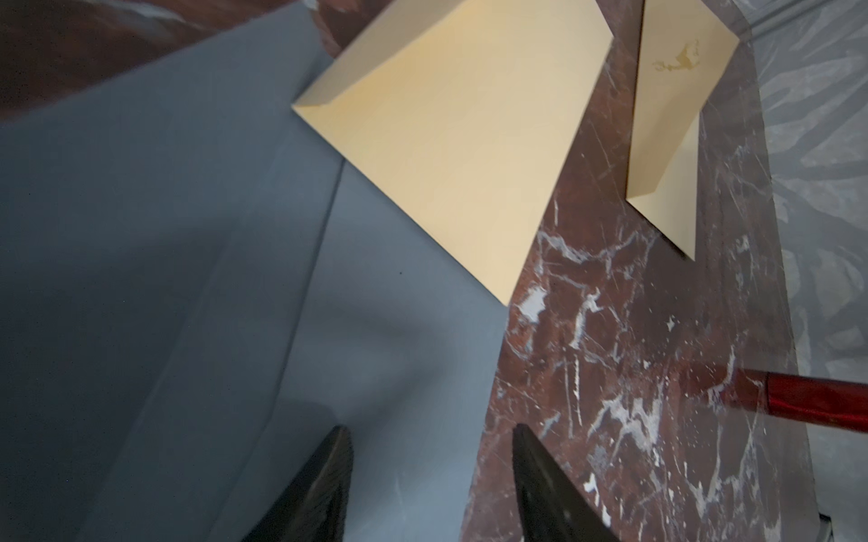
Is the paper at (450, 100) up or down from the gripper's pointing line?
Move up.
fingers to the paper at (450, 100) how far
Around 126 millimeters to the paper at (450, 100).
